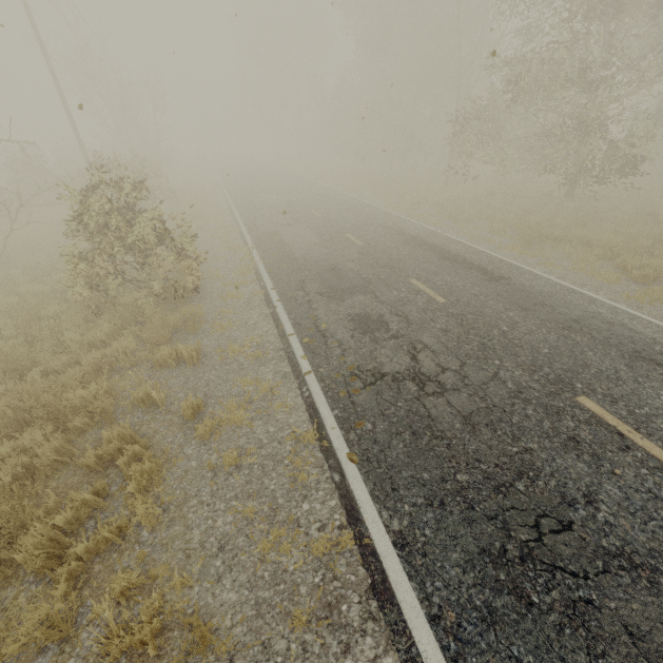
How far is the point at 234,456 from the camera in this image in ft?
15.1

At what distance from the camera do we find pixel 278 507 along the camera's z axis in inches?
161

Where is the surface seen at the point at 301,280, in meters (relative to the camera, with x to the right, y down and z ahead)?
(-0.84, -1.43, 9.55)

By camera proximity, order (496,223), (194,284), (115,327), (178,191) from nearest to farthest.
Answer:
(115,327)
(194,284)
(496,223)
(178,191)

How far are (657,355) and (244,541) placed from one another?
24.0 ft

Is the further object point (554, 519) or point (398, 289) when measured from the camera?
point (398, 289)

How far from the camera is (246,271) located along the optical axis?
10492 mm

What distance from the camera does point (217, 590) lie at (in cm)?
338

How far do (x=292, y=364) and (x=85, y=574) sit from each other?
3919 millimetres

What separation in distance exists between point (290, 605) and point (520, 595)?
6.99 feet

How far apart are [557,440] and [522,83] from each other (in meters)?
12.5

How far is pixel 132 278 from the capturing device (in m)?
9.72

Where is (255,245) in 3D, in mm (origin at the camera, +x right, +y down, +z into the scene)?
(-2896, -3303, 12893)

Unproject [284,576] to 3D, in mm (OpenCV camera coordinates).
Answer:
(-487, 2510, 3462)

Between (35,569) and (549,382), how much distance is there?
22.9ft

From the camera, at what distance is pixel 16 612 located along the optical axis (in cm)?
336

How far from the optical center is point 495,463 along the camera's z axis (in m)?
4.19

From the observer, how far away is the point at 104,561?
3.67 m

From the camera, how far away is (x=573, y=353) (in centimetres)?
600

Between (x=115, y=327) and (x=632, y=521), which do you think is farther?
(x=115, y=327)

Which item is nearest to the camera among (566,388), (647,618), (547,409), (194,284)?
(647,618)

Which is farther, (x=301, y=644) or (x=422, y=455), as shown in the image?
(x=422, y=455)
